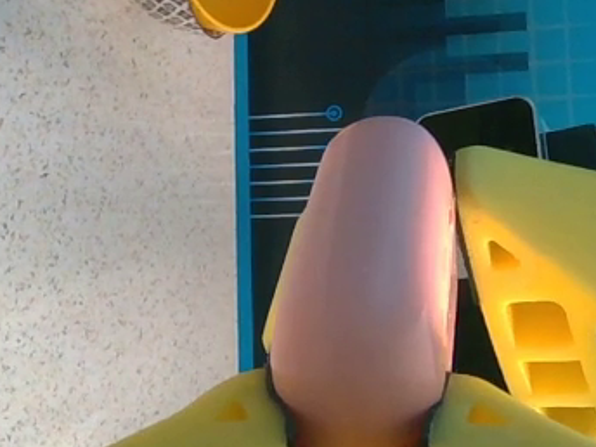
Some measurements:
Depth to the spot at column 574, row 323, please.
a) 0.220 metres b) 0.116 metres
b

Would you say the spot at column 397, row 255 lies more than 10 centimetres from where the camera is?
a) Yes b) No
b

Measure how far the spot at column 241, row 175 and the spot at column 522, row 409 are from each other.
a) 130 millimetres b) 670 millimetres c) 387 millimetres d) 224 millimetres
b

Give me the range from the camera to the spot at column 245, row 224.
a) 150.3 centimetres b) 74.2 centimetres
b

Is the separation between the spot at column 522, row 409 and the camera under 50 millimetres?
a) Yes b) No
b

